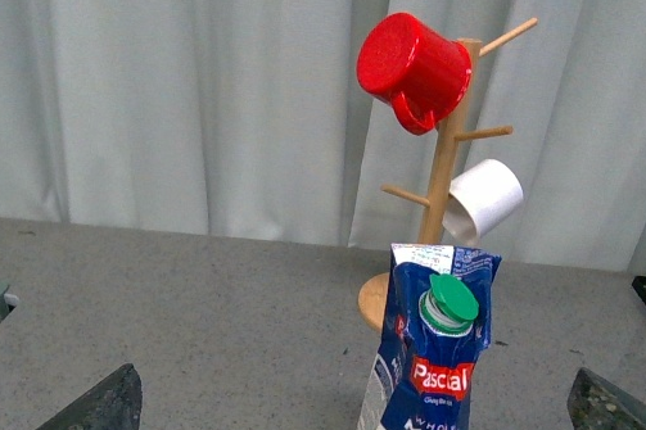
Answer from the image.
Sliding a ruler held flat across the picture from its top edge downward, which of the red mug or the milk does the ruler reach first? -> The red mug
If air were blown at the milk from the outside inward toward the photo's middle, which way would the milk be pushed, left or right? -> Left
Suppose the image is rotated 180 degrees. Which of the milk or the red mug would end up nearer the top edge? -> The milk
